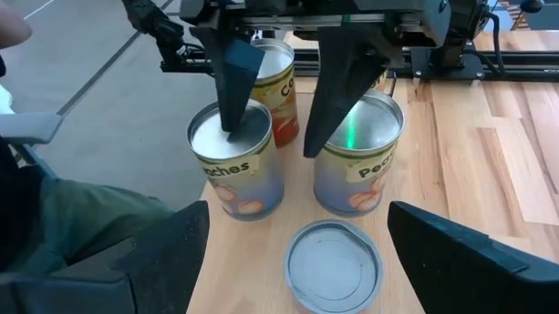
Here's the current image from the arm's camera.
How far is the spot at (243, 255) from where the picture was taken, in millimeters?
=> About 262 millimeters
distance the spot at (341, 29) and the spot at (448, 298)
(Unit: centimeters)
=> About 13.7 centimeters
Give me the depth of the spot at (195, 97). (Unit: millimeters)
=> About 1992 millimeters
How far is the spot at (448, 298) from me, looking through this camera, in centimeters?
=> About 7.8 centimeters
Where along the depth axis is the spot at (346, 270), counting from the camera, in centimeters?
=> About 19.7 centimeters
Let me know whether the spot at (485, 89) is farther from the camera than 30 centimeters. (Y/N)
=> Y
